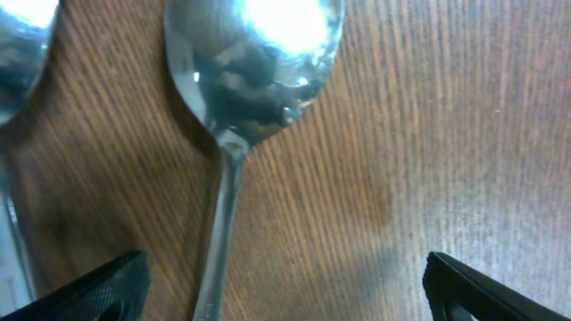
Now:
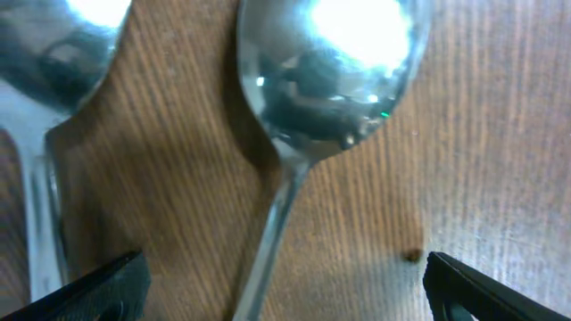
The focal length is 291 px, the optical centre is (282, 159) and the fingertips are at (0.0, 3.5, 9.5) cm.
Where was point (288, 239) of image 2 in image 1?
[243, 224]
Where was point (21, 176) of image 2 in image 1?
out of view
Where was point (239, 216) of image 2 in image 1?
[194, 205]
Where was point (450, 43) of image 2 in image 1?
[373, 29]
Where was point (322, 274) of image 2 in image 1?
[280, 257]
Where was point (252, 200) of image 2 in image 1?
[204, 189]
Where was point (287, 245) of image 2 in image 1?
[243, 230]
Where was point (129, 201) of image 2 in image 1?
[87, 198]
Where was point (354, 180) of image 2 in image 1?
[299, 164]
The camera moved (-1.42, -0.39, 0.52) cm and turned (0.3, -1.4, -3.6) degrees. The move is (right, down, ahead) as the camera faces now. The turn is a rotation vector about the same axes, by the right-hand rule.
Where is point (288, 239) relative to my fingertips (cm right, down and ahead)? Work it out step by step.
In image 1: (243, 224)
Lens distortion: small
With the camera's turn undone = (243, 224) rotated by (-0.3, 1.4, 3.6) degrees = (246, 223)
Parallax in x = 246 - 288 = -42 px
Pixels from centre = 246 - 282 = -36 px
Depth = (focal length × move right - pixels from centre × move ahead) / parallax = (291 × (-1.42) - (-36) × 0.52) / (-42) = (-413.22 - (-18.72)) / (-42) = -394.5 / (-42) = 9.4 cm
Right of the camera = (x - centre x) × depth / focal length = (288 - 282) × 9.4 / 291 = 0.2 cm
Down from the camera = (y - centre y) × depth / focal length = (239 - 159) × 9.4 / 291 = 2.6 cm
From the fingertips = (right, down, depth) - fingertips = (0.2, 2.6, 9.4) - (0.0, 3.5, 9.5) = (0.2, -0.9, -0.1) cm
Is that point where the fingertips would close? yes
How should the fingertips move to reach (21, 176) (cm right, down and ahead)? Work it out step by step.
In image 1: out of view, so can't triangulate
Estimated depth ≈ 8.4 cm
Right of the camera = (x - centre x) × depth / focal length = (21 - 282) × 8.4 / 291 = -7.5 cm
Down from the camera = (y - centre y) × depth / focal length = (176 - 159) × 8.4 / 291 = 0.5 cm
From the fingertips = (right, down, depth) - fingertips = (-7.5, 0.5, 8.4) - (0.0, 3.5, 9.5) = (-7.5, -3.0, -1.1) cm
Is that point where the fingertips would close? no
